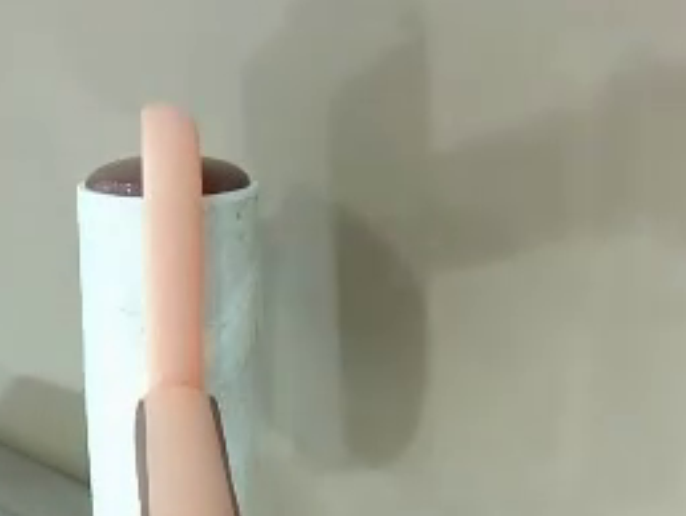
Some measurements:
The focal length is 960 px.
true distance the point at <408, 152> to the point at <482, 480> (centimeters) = 8.9
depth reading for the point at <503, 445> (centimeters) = 24.6
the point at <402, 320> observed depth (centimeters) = 25.8
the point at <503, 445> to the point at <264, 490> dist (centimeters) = 9.4
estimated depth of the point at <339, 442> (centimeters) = 28.2
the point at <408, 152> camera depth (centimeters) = 24.5
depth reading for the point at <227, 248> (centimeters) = 21.1
